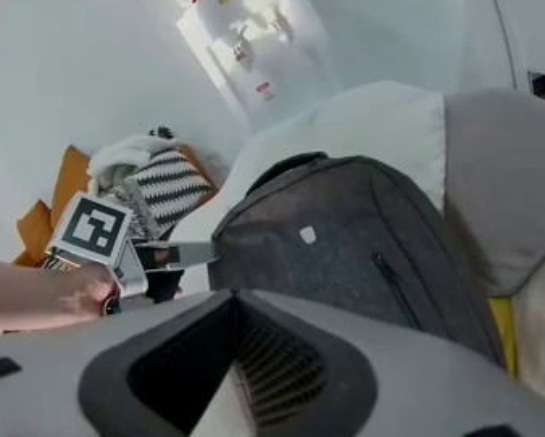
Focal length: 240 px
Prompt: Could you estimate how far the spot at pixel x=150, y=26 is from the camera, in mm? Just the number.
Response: 658

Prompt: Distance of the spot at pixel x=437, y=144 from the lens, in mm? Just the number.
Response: 352

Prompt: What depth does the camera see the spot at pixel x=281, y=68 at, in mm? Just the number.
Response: 521

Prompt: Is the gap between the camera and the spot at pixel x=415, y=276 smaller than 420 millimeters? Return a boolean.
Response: True

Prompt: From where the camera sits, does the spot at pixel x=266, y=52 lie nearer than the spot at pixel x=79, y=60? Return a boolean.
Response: True

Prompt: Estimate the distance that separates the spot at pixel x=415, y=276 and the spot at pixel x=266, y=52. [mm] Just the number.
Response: 545

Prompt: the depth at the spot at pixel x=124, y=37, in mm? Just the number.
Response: 676

